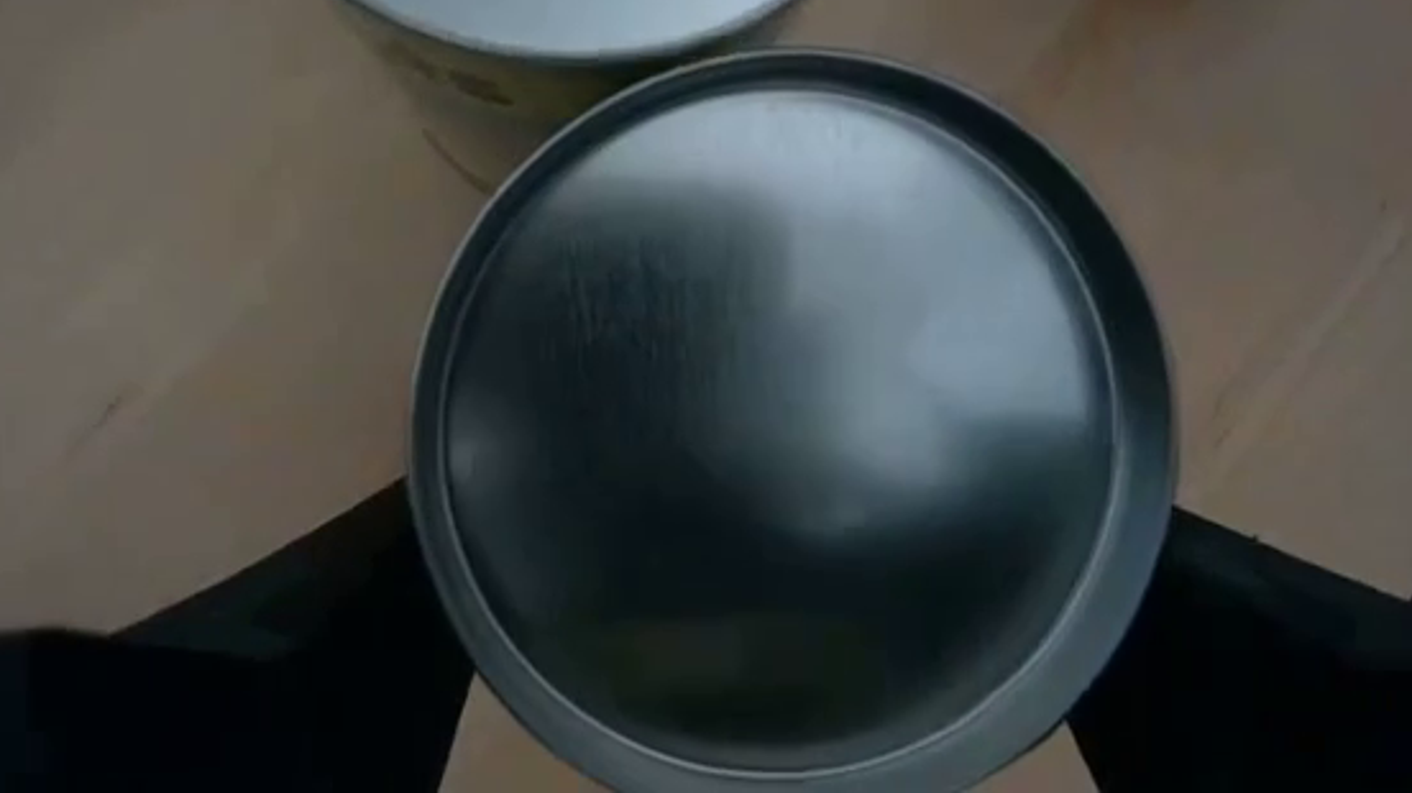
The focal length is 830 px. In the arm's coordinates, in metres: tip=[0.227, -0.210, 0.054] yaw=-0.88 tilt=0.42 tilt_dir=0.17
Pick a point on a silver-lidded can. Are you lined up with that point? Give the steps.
Silver-lidded can: pixel (796, 420)
Where the gripper would land: (762, 485)
Gap right in the picture ~ -0.008 m, after correcting for the viewing angle (in raw pixels, the point is right of the landing spot)
Gap up in the picture ~ 0.012 m
Picture right, in the arm's axes = (cos(yaw), sin(yaw)) = (cos(-0.88), sin(-0.88)) = (0.637, -0.771)
Picture up, in the arm's axes = (-sin(yaw), cos(yaw)) = (0.771, 0.637)
Move = gap right * picture right + gap up * picture up = -0.008 * (0.637, -0.771) + 0.012 * (0.771, 0.637) = (0.004, 0.014) m
New position = tip + move = (0.227, -0.210) + (0.004, 0.014) = (0.231, -0.196) m
Distance to move = sqrt(0.004**2 + 0.014**2) = 0.015 m
Lined up (within 0.02 m)? 0.015 < 0.02, so yes
